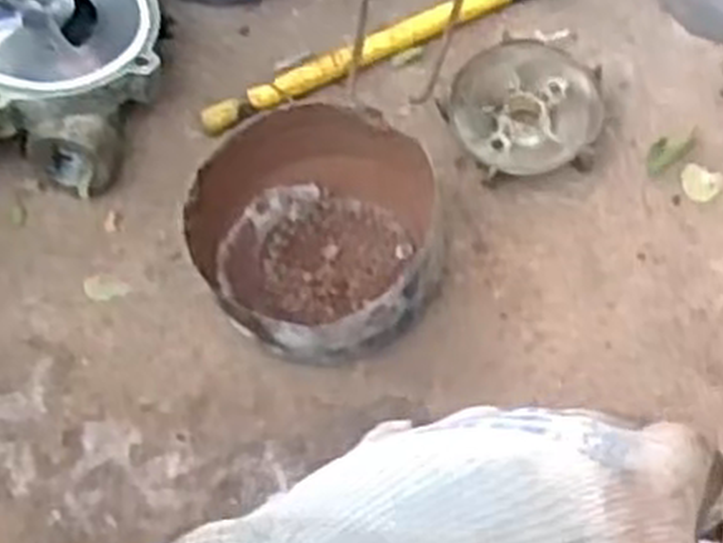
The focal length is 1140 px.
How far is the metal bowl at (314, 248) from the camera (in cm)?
87.1
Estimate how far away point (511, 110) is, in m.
0.92
